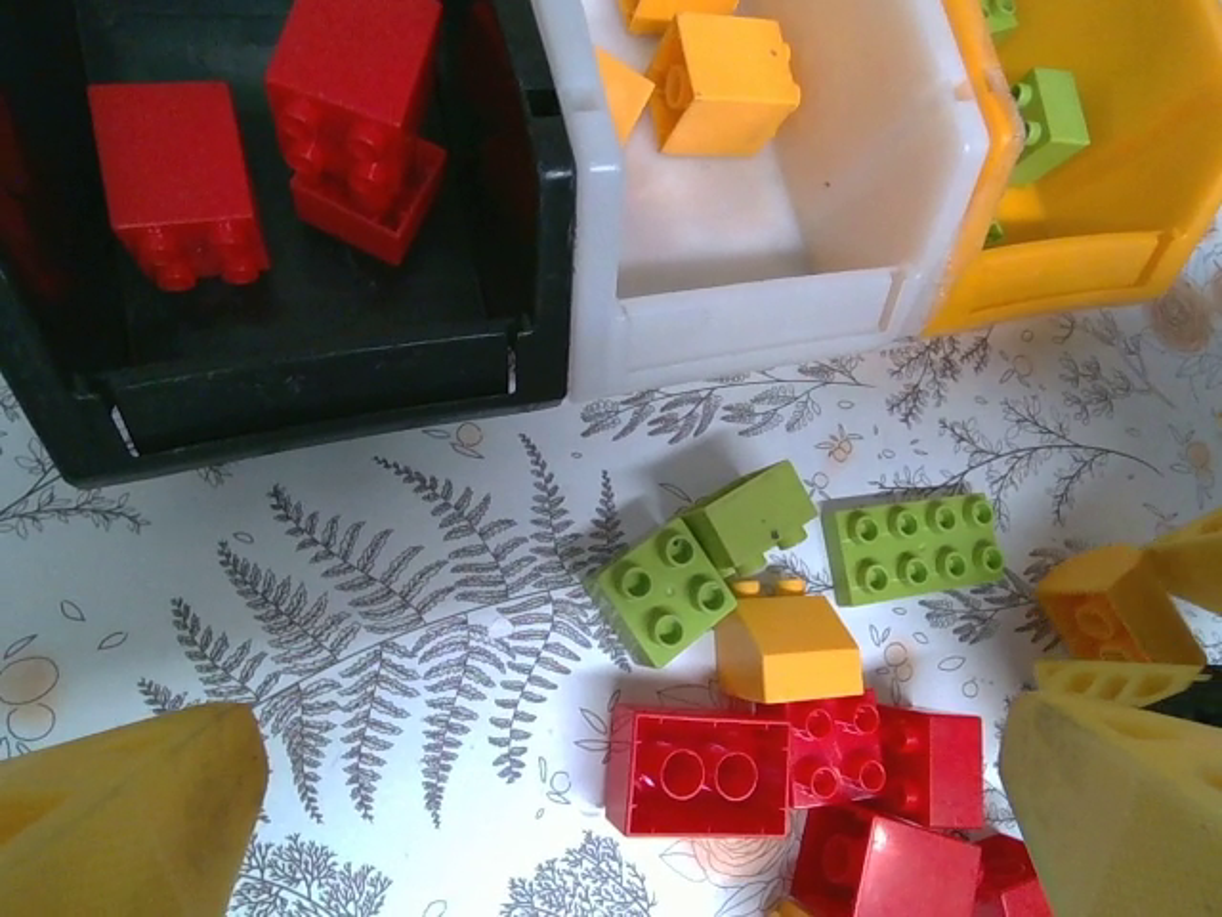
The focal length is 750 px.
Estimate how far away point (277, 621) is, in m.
0.20
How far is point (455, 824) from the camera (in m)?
0.20
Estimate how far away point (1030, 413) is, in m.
0.29
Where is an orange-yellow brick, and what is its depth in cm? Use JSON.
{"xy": [783, 646], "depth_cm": 21.0}
